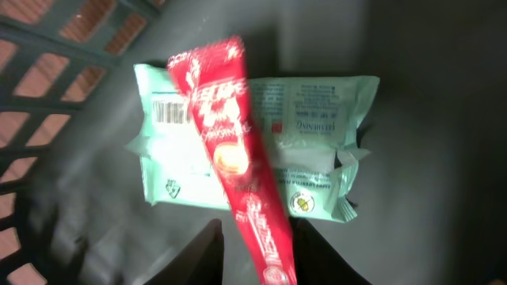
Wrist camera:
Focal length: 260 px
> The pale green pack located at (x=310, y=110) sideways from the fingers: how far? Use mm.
30mm right or so.
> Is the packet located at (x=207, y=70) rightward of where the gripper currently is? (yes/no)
No
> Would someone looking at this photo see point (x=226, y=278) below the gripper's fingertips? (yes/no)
Yes.
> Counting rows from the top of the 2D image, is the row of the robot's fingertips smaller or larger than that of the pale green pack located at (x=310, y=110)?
The row number is larger for the robot's fingertips.
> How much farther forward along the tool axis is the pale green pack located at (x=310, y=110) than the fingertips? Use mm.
It's 60mm.
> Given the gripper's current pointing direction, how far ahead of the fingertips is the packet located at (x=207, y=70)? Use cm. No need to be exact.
About 4cm along the axis.
